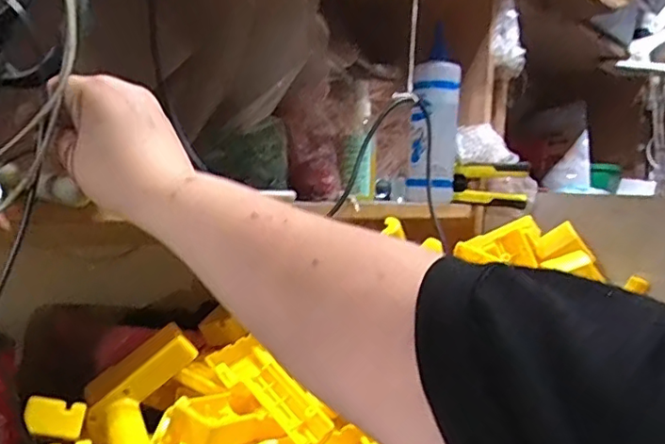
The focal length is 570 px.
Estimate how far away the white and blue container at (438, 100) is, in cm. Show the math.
Edges: (438, 24), (424, 201)
Real size ~ 24.2 cm
Apparent size = sqrt((438 - 424)**2 + (201 - 24)**2) = 178 px
Distance from the camera = focal length * real size / apparent size = 570 * 24.2 / 178 = 77.5 cm
